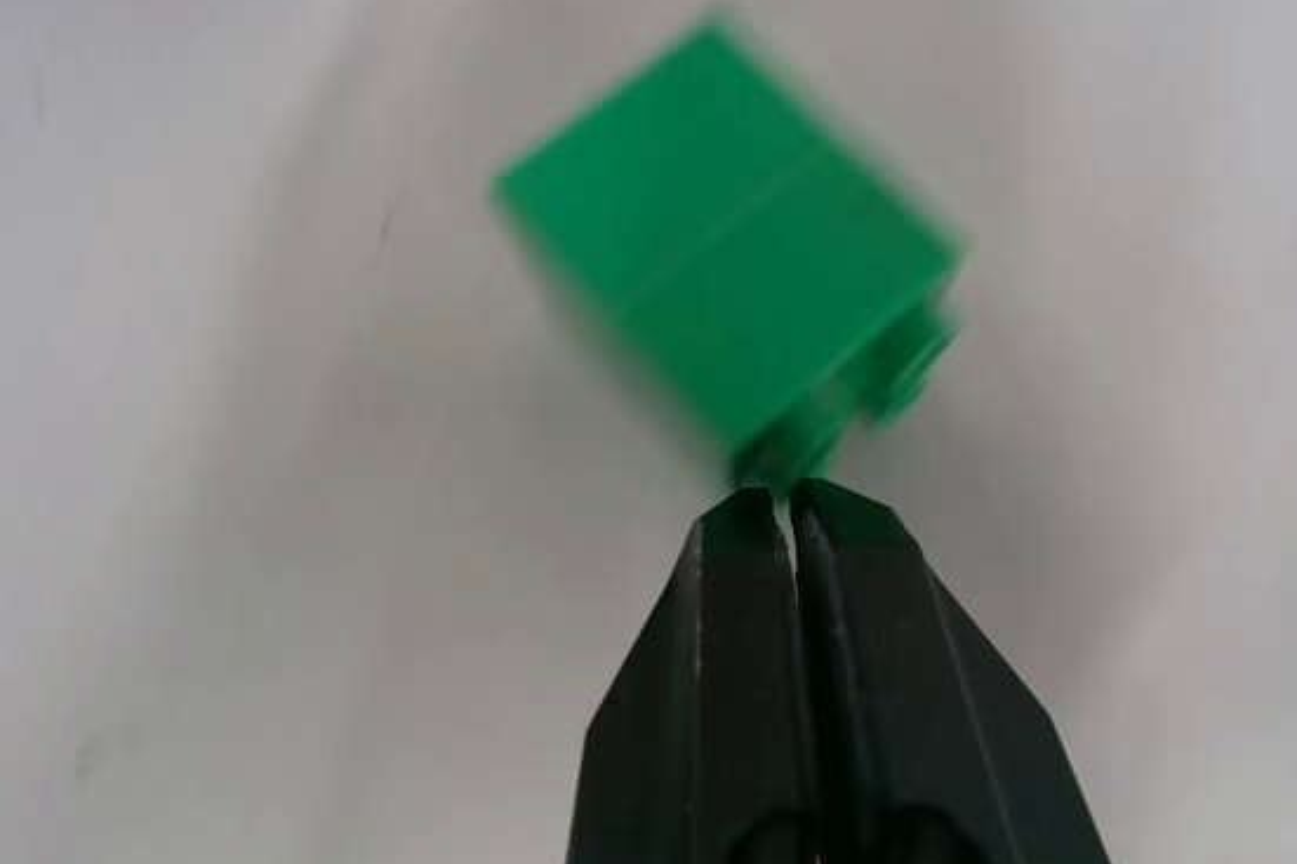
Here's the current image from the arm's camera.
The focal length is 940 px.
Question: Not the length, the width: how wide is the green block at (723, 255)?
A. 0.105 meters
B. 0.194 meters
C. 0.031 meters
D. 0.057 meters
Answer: C. 0.031 meters

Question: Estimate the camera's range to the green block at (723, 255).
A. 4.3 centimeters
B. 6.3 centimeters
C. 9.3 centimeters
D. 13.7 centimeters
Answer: C. 9.3 centimeters

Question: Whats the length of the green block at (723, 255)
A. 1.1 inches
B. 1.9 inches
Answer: B. 1.9 inches

